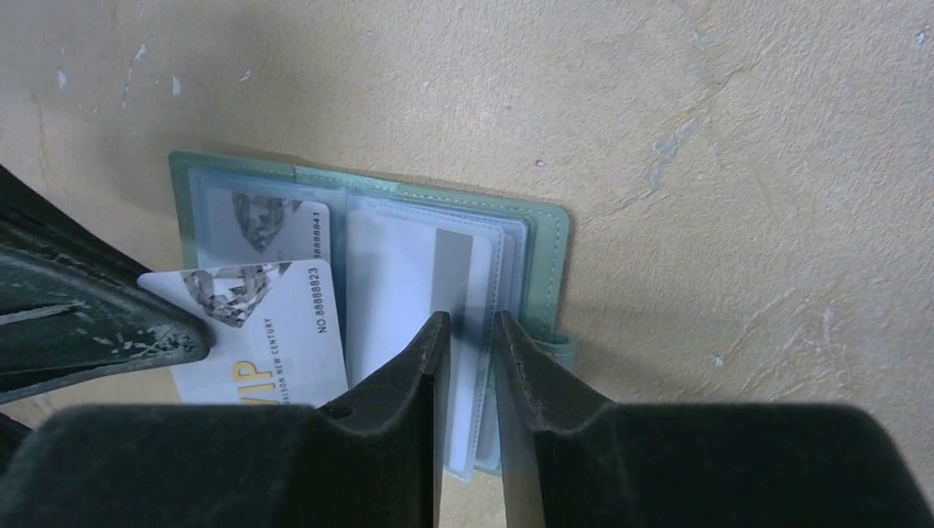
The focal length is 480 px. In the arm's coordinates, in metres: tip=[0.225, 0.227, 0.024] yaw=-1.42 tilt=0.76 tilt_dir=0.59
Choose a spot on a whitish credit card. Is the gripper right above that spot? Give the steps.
Whitish credit card: at (263, 303)
Spot straight below the gripper: (481, 312)
Gap right in the image ≈ -0.062 m
Gap up in the image ≈ 0.005 m
Image right, in the arm's axes = (cos(yaw), sin(yaw)) = (cos(-1.42), sin(-1.42)) = (0.150, -0.989)
Image up, in the arm's axes = (-sin(yaw), cos(yaw)) = (0.989, 0.150)
Move = gap right * image right + gap up * image up = -0.062 * (0.150, -0.989) + 0.005 * (0.989, 0.150) = (-0.004, 0.062) m
New position = tip + move = (0.225, 0.227) + (-0.004, 0.062) = (0.221, 0.289) m
Length of the move = sqrt((-0.004)^2 + 0.062^2) = 0.062 m
Lined up (within 0.02 m)? 0.062 >= 0.02, so no
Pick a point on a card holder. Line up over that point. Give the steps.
Card holder: at (533, 222)
Spot straight below the gripper: (481, 312)
Gap right in the image ≈ 0.016 m
Gap up in the image ≈ 0.030 m
Image right, in the arm's axes = (cos(yaw), sin(yaw)) = (cos(-1.42), sin(-1.42)) = (0.150, -0.989)
Image up, in the arm's axes = (-sin(yaw), cos(yaw)) = (0.989, 0.150)
Move = gap right * image right + gap up * image up = 0.016 * (0.150, -0.989) + 0.030 * (0.989, 0.150) = (0.032, -0.011) m
New position = tip + move = (0.225, 0.227) + (0.032, -0.011) = (0.257, 0.216) m
Length of the move = sqrt(0.032^2 + (-0.011)^2) = 0.034 m
Lined up to begin with (within 0.02 m)? 0.034 >= 0.02, so no
